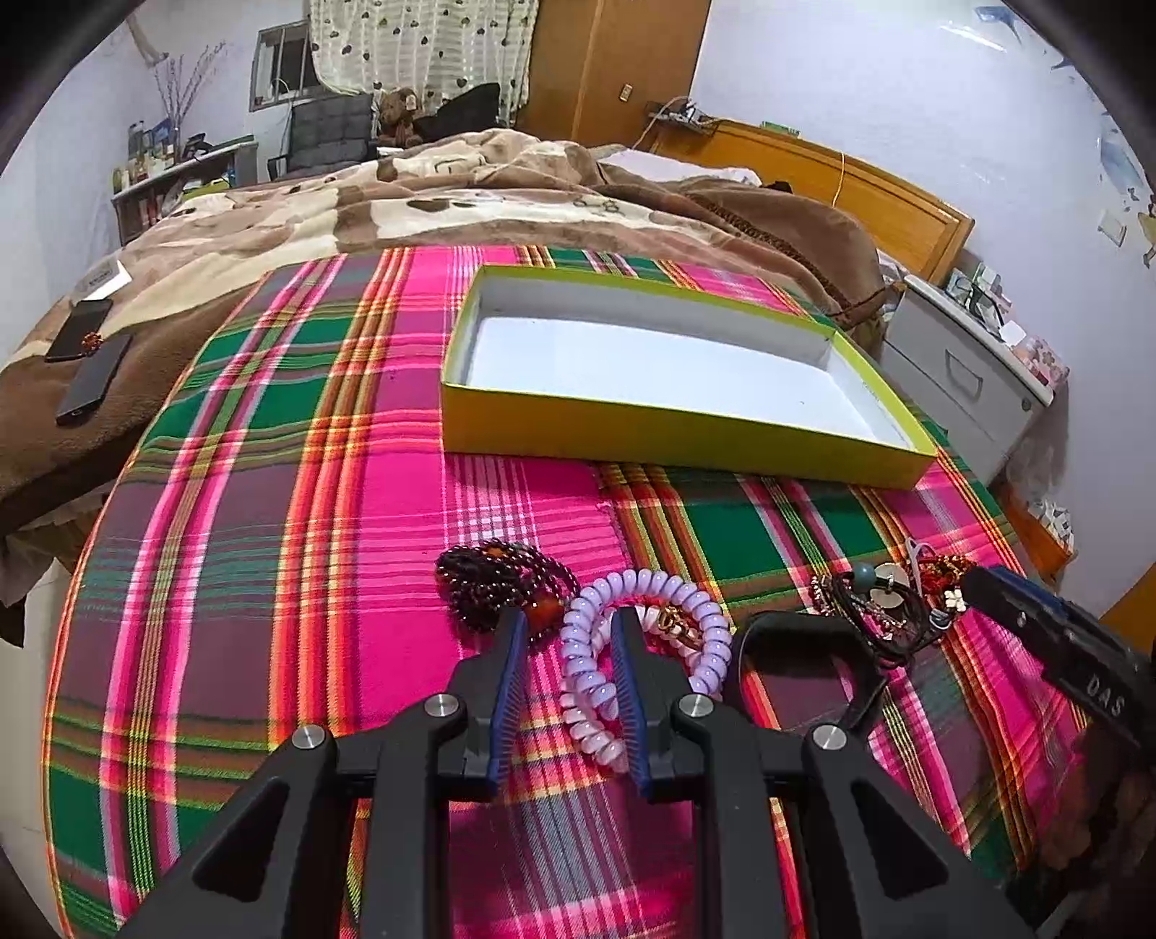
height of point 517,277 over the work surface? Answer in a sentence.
Its height is 0.024 metres.
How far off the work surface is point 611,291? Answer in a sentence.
It's 0.022 metres up.
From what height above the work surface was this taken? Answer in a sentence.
It's 0.130 metres up.
